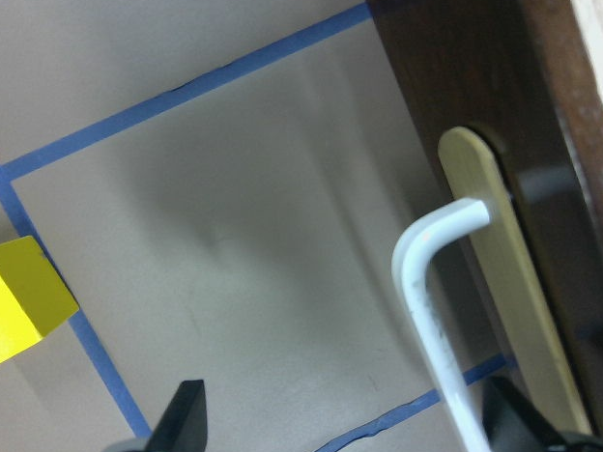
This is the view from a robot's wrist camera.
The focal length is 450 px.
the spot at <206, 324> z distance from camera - 26.8 cm
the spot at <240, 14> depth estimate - 25.1 cm
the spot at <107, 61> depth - 24.5 cm
